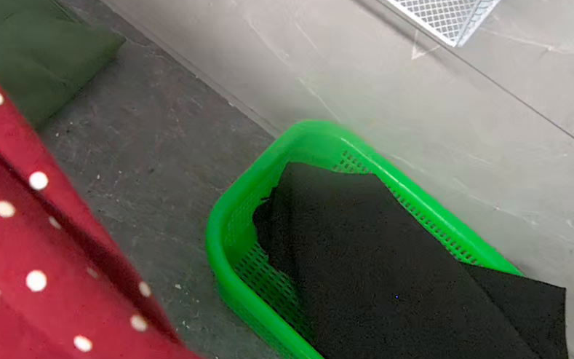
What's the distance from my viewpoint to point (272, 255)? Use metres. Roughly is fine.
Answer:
Around 0.51 m.
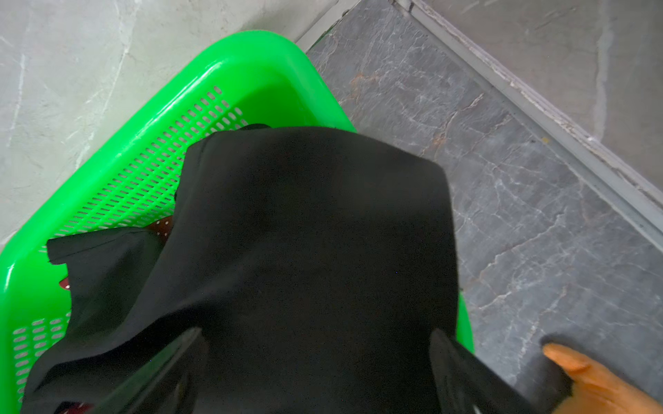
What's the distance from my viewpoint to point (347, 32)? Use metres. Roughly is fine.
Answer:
Around 0.25 m.
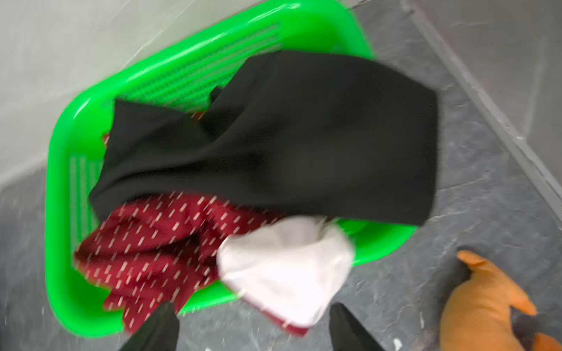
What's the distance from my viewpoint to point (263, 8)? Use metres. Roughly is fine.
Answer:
Around 0.26 m.
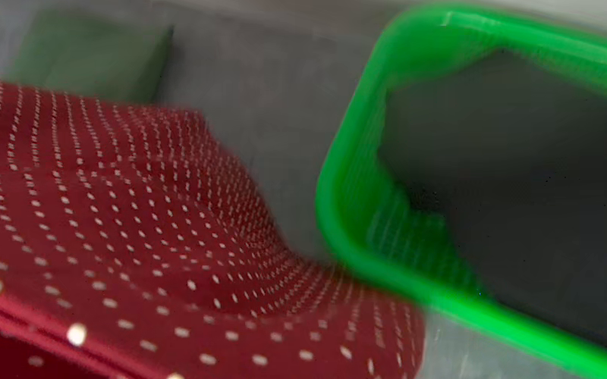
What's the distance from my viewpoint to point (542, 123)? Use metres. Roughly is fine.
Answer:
Around 0.40 m.
